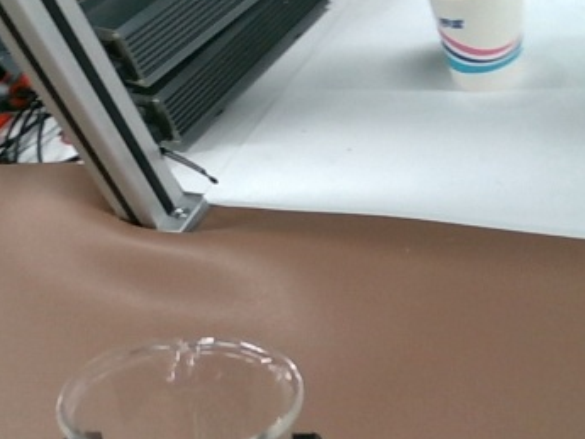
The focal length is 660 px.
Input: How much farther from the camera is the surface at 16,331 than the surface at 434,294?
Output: 8.4 centimetres.
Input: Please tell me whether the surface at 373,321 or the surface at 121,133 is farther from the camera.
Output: The surface at 121,133.
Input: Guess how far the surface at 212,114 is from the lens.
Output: 60.9 centimetres.
